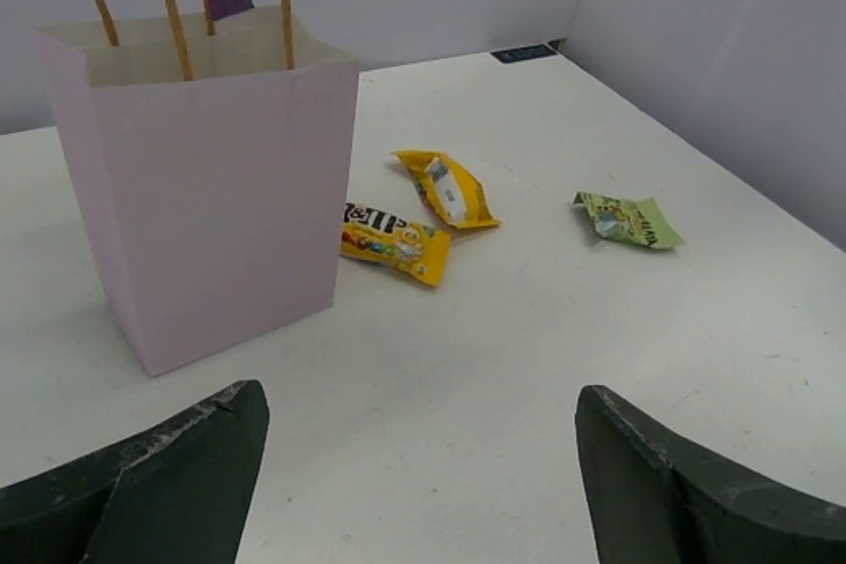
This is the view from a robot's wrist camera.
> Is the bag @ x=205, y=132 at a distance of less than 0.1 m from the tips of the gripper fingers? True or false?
false
